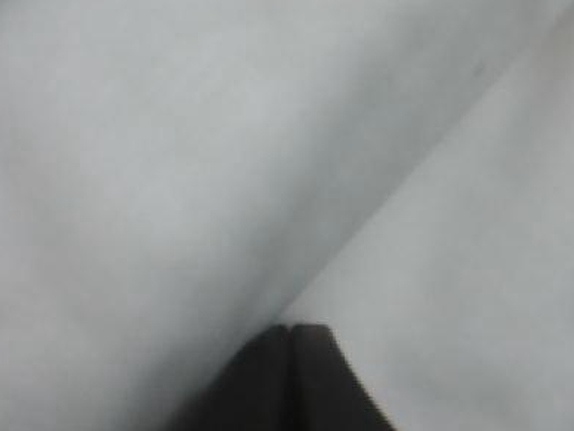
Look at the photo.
Q: I want the one farther from the camera, the point at (x=454, y=335) or the point at (x=83, y=249).
A: The point at (x=454, y=335)
Q: I want the one farther from the camera, the point at (x=567, y=280) or the point at (x=82, y=129).
A: The point at (x=567, y=280)
Q: Guess how far the point at (x=262, y=409) is from the lens.
A: 9.0 cm
Q: For this image, determine the depth of the point at (x=33, y=399).
A: 10.0 cm
